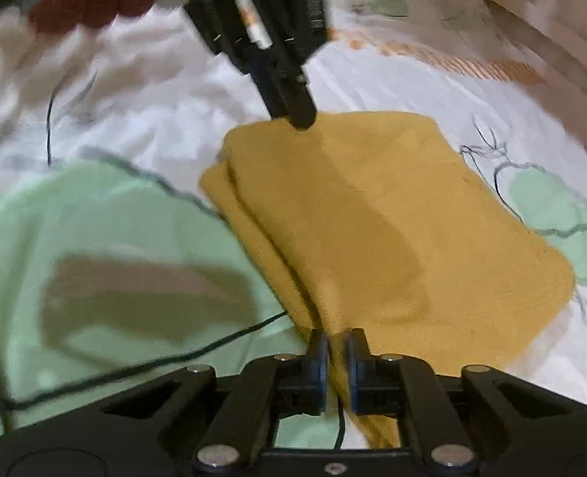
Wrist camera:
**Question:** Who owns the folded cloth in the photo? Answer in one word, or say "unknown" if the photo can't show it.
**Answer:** Unknown

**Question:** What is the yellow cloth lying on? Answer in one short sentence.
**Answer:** It is lying on a white fabric with a green pattern.

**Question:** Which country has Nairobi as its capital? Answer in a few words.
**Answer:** Kenya

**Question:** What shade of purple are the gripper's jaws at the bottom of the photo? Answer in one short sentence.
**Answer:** The gripper's jaws aren't purple; they are black.

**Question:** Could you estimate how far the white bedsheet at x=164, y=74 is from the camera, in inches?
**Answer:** 11.5 inches

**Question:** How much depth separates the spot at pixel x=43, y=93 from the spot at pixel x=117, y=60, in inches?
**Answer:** 2.1 inches

